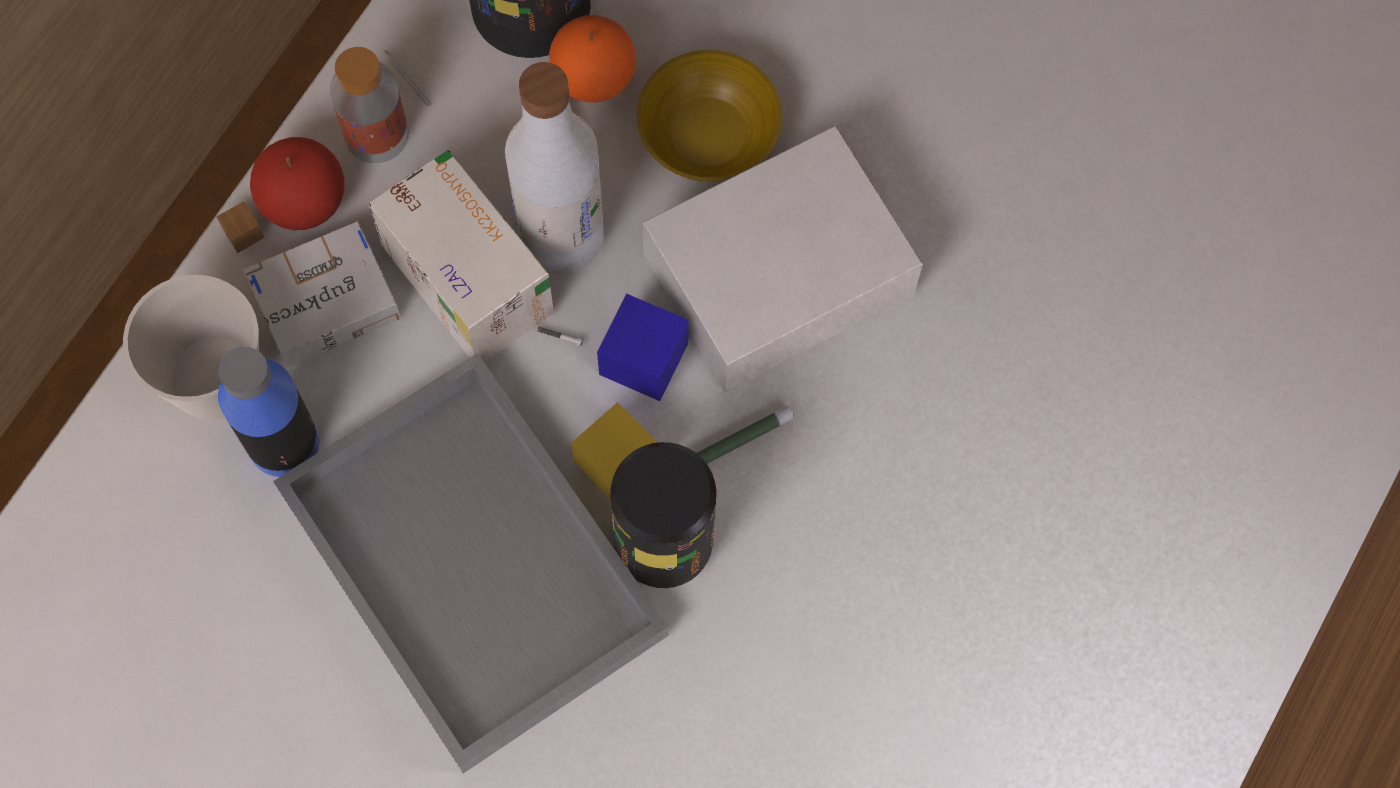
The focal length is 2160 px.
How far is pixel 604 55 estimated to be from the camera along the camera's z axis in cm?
151.3

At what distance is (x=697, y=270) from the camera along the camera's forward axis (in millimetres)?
1459

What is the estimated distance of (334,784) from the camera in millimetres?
1400

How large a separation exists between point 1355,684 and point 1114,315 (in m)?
0.38

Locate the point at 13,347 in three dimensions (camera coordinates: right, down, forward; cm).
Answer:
(-64.7, -4.4, 203.5)

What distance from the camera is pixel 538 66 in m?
1.31

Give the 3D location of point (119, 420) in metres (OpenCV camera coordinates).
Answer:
(-0.397, 0.018, 1.478)

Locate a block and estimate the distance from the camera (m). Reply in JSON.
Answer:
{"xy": [608, 445], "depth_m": 1.433}

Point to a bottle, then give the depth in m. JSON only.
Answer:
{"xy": [368, 106], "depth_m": 1.470}

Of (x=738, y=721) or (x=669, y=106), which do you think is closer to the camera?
(x=738, y=721)

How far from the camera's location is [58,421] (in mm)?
2113

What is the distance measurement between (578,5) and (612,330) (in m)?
0.25

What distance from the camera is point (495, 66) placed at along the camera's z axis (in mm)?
1570

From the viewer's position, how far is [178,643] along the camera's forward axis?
142.9cm

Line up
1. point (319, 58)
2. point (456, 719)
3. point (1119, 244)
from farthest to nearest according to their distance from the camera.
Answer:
point (319, 58) → point (1119, 244) → point (456, 719)

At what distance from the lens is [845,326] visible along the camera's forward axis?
4.918 ft

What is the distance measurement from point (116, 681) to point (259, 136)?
36.17 inches

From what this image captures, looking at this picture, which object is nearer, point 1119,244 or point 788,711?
point 788,711

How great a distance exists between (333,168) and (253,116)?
0.77 meters
